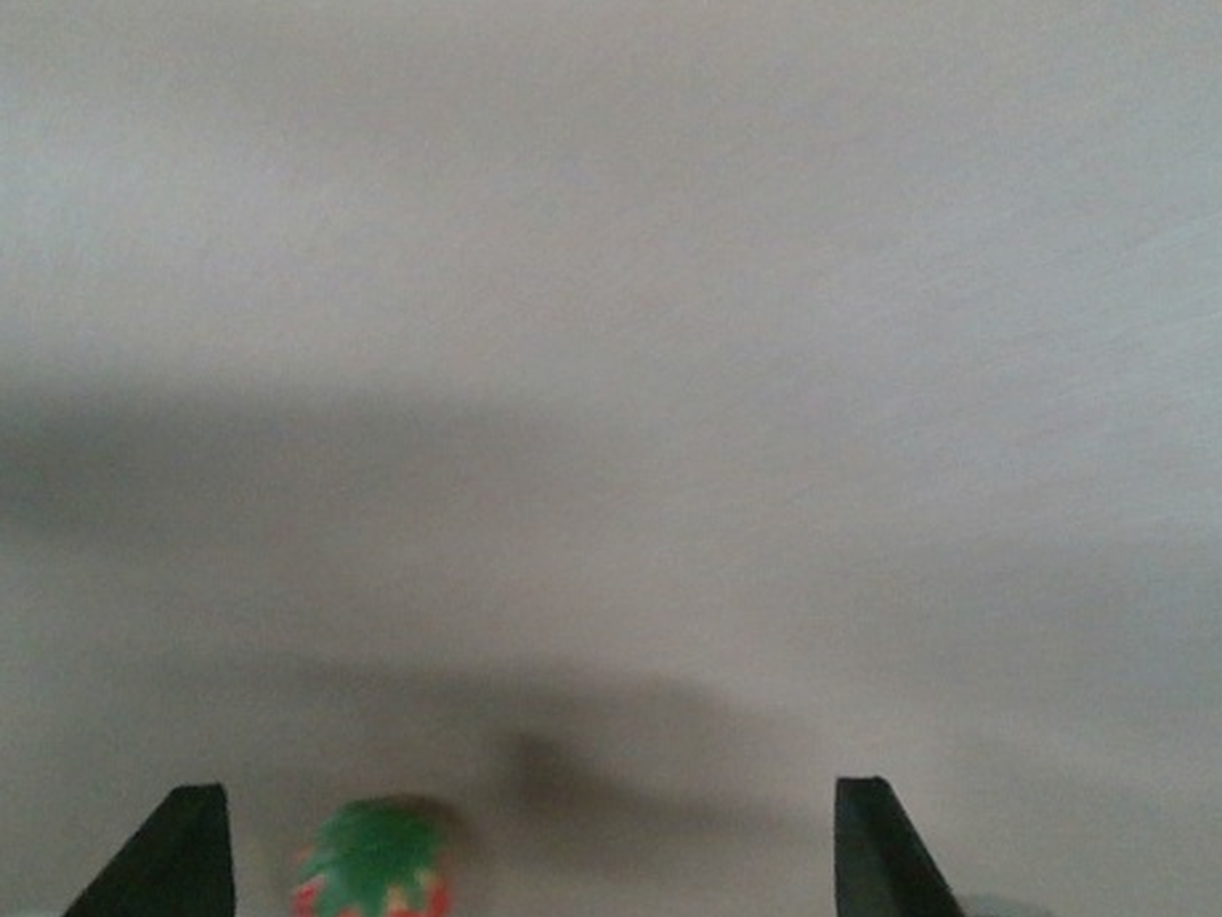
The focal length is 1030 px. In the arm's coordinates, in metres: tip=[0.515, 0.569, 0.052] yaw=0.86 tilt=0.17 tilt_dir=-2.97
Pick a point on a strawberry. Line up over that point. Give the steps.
Strawberry: at (367, 889)
Going straight down, the gripper lands at: (578, 708)
Error right in the picture ≈ -0.036 m
Error up in the picture ≈ -0.028 m
Picture right, in the arm's axes = (cos(yaw), sin(yaw)) = (cos(0.86), sin(0.86)) = (0.652, 0.758)
Picture up, in the arm's axes = (-sin(yaw), cos(yaw)) = (-0.758, 0.652)
Move = error right × picture right + error up × picture up = -0.036 × (0.652, 0.758) + (-0.028) × (-0.758, 0.652) = (-0.002, -0.046) m
New position = tip + move = (0.515, 0.569) + (-0.002, -0.046) = (0.513, 0.523) m
Distance to move = √((-0.002)² + (-0.046)²) = 0.046 m
Already lined up (within 0.02 m)? 0.046 ≥ 0.02, so no
